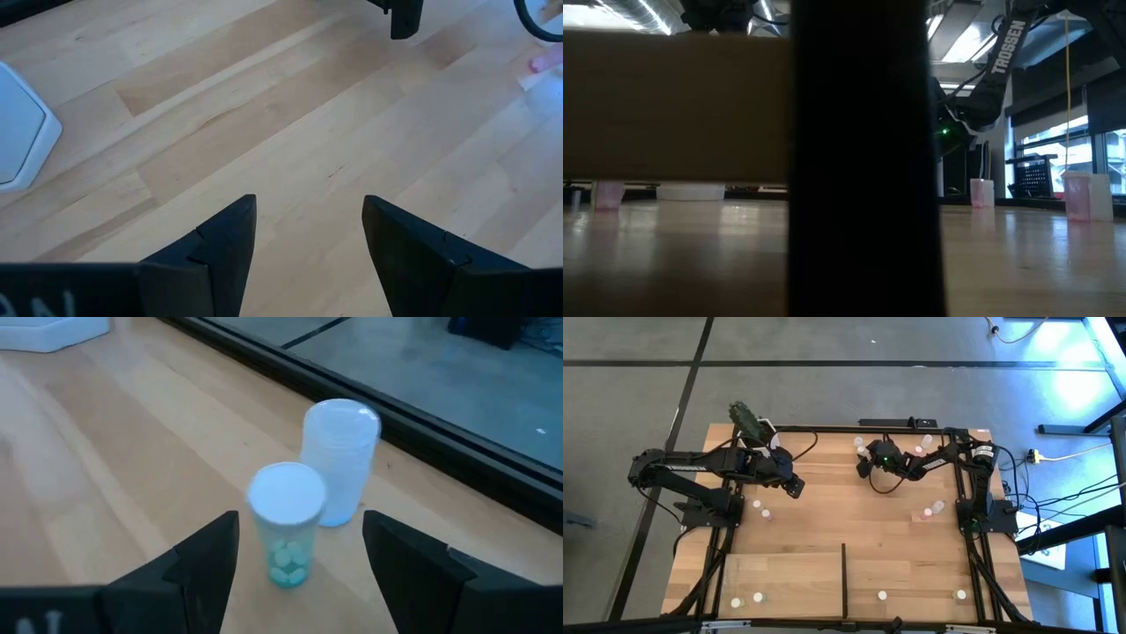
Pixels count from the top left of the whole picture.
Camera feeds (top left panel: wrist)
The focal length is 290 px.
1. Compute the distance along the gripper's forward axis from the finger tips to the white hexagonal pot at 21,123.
~140 millimetres
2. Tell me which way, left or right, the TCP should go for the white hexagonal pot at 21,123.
left
